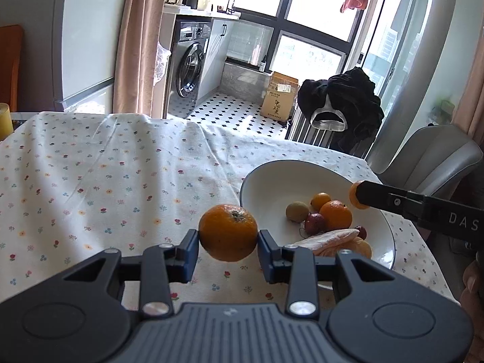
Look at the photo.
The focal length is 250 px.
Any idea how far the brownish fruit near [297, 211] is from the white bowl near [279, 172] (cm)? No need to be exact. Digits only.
6

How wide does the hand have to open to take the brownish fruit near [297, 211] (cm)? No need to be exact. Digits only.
3

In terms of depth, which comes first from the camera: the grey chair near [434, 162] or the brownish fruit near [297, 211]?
brownish fruit

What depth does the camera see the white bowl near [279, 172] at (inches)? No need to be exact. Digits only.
13

